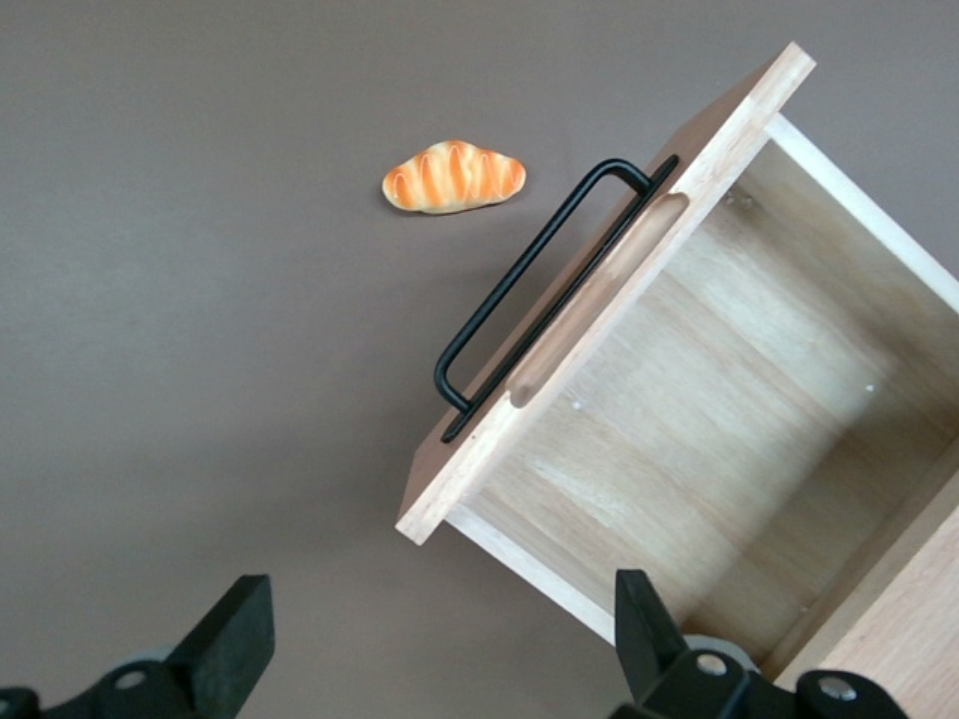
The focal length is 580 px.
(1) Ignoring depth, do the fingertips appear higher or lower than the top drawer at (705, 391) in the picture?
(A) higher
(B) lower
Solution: (B) lower
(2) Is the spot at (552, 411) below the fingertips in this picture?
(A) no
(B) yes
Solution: (A) no
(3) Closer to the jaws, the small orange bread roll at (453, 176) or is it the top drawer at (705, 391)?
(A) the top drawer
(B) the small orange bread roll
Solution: (A) the top drawer
